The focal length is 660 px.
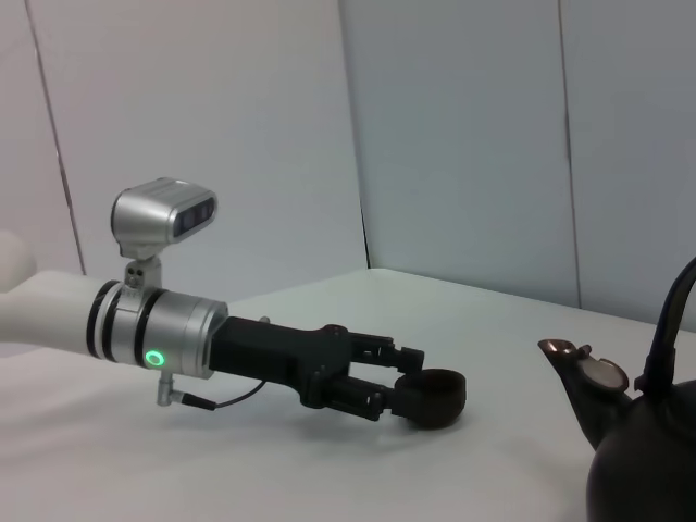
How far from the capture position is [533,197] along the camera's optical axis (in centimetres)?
72.6

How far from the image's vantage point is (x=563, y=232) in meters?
0.703

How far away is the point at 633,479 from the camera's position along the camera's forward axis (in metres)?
0.244

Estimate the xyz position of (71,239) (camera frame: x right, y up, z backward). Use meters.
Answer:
(-0.342, 0.027, -0.800)

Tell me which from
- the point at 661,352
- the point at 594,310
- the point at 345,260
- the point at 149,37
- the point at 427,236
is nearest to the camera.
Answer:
the point at 661,352

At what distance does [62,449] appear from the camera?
1.651 feet

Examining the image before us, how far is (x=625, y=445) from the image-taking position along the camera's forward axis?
0.847 ft

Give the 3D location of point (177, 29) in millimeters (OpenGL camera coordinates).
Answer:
(-221, 290, -828)

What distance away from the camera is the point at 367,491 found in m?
0.396

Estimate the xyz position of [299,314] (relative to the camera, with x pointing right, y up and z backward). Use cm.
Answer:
(-6.8, -6.4, -80.6)

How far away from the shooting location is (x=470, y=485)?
1.280 ft

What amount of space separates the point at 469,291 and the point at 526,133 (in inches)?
8.30

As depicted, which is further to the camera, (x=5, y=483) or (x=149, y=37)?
(x=149, y=37)

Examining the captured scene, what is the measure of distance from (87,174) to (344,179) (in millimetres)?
356

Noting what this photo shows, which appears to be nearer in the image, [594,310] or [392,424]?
[392,424]

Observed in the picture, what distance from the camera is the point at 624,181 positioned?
0.627 meters

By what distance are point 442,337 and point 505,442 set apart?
0.737 ft

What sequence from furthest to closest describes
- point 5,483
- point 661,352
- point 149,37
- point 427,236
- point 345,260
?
point 345,260, point 427,236, point 149,37, point 5,483, point 661,352

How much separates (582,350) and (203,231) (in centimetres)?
64.7

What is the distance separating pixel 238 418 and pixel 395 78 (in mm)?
527

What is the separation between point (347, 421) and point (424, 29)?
0.516 meters

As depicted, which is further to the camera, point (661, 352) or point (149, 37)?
point (149, 37)

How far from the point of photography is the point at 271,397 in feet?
1.823
